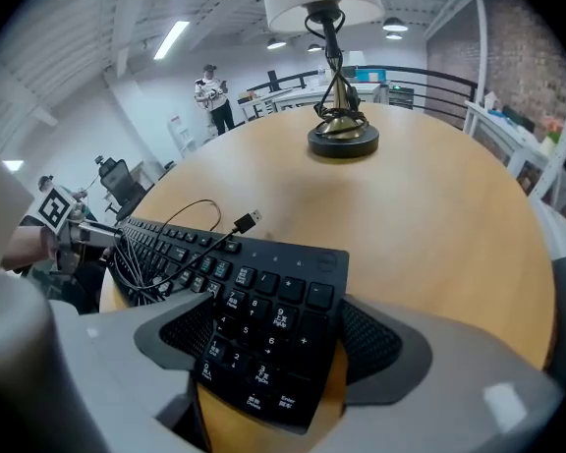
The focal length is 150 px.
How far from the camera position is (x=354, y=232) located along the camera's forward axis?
0.445 feet

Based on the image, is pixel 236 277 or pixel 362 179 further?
pixel 362 179

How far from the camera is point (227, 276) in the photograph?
113mm

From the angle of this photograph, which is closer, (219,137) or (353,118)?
(353,118)

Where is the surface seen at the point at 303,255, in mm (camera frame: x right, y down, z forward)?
(15, 22, 108)

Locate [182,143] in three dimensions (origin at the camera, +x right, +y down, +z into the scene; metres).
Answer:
(-2.384, -1.963, 2.818)

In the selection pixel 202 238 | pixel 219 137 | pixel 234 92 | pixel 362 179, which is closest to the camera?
pixel 202 238

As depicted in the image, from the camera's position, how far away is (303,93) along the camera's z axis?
2.927 ft

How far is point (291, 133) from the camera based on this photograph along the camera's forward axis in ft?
1.160

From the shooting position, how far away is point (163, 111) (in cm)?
222.8

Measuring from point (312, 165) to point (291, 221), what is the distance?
11.7 cm

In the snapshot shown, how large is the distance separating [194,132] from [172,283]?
14.358ft

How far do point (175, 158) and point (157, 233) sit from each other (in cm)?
404.6

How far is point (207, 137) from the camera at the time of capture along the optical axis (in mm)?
3377

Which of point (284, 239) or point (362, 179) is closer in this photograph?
point (284, 239)

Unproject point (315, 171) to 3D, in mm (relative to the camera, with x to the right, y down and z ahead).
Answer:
(50, -83, 213)

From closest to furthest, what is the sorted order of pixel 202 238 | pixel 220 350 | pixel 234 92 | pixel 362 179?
1. pixel 220 350
2. pixel 202 238
3. pixel 362 179
4. pixel 234 92

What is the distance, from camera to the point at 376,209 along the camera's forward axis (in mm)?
144

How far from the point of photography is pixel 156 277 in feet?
0.422

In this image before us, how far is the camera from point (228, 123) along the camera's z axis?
7.923ft

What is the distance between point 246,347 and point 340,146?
0.853 feet

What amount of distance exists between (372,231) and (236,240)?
129 mm

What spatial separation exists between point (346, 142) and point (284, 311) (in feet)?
0.765
